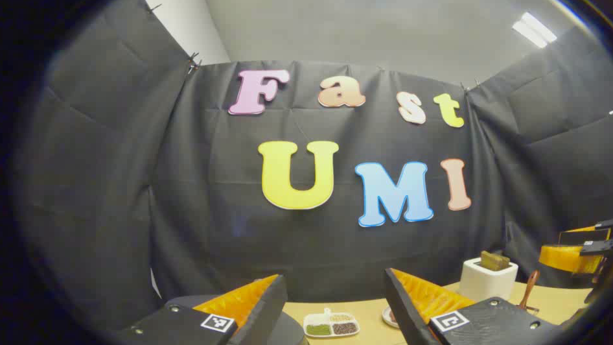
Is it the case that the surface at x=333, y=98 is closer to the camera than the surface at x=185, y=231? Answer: no
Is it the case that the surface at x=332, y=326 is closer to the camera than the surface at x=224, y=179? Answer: yes
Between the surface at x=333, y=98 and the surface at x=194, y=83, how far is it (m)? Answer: 0.887
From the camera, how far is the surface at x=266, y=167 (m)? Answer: 0.920
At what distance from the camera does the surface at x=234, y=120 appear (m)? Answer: 1.004
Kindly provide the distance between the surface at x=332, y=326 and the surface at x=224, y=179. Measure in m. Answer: 0.786
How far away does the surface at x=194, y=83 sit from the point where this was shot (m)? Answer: 1.051
